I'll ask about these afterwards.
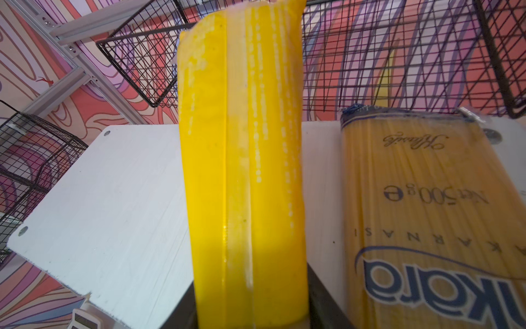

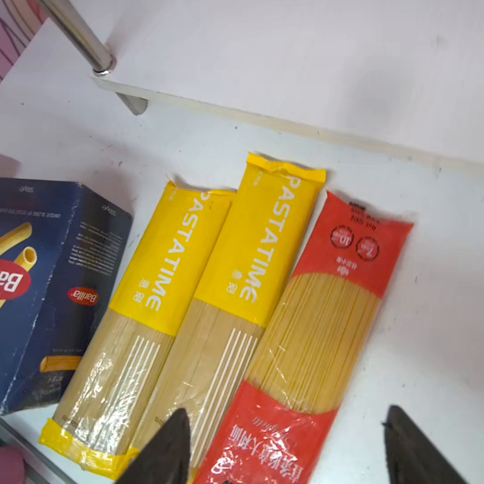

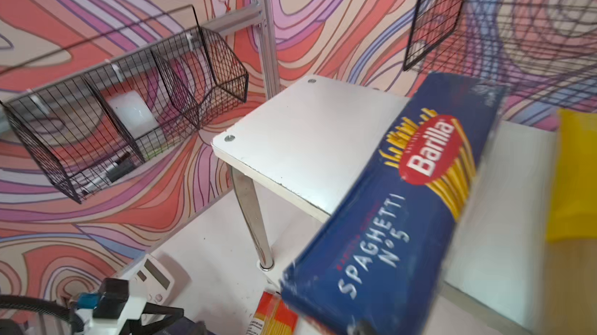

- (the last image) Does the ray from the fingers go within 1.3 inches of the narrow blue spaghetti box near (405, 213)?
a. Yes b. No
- b
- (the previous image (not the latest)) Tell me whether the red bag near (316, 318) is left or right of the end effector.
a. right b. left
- a
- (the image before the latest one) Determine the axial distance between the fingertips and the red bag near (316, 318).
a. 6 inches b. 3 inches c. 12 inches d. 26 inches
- a
